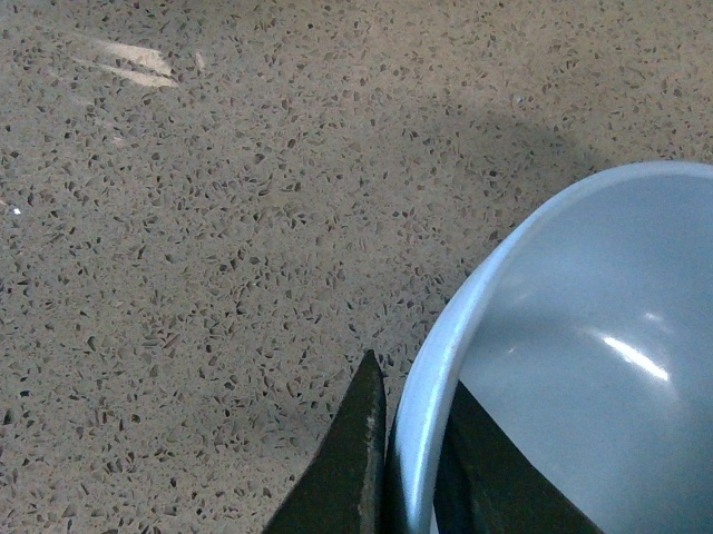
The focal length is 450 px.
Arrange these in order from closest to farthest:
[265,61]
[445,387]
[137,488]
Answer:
1. [445,387]
2. [137,488]
3. [265,61]

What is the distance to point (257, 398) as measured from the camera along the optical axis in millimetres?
121

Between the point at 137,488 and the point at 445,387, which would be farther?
the point at 137,488

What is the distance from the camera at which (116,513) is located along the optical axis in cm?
11.1

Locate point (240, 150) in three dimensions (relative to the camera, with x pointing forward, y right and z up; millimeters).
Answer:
(135, -35, 37)

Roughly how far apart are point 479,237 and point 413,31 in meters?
0.076

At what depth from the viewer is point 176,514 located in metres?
0.113

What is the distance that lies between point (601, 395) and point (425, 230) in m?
0.072

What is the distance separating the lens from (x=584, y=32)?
0.161 m

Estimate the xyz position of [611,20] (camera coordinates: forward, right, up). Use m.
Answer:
(0.164, 0.095, 0.095)

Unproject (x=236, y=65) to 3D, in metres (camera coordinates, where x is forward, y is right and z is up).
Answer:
(0.141, -0.038, 0.066)

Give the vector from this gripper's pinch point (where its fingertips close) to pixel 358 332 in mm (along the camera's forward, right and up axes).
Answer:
(26, -8, 5)

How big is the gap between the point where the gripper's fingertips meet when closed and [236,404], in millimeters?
47

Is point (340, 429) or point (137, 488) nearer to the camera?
point (340, 429)

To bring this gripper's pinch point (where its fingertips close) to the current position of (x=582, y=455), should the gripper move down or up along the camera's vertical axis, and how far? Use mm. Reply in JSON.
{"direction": "down", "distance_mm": 31}

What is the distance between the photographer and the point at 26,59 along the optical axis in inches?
5.21

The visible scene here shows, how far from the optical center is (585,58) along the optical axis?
159mm

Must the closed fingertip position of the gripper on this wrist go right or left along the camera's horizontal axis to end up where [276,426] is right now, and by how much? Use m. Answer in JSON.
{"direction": "left", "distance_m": 0.030}

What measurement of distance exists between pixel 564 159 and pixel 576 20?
5.8 centimetres

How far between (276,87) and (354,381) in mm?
100

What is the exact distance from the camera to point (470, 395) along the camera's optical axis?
0.081 meters

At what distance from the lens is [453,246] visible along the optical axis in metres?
0.136

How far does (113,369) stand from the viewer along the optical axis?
0.117 meters

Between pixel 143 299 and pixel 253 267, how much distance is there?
31mm

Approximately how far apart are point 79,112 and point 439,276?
0.386 ft

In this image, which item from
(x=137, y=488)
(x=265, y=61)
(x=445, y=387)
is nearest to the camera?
(x=445, y=387)

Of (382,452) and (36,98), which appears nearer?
(382,452)
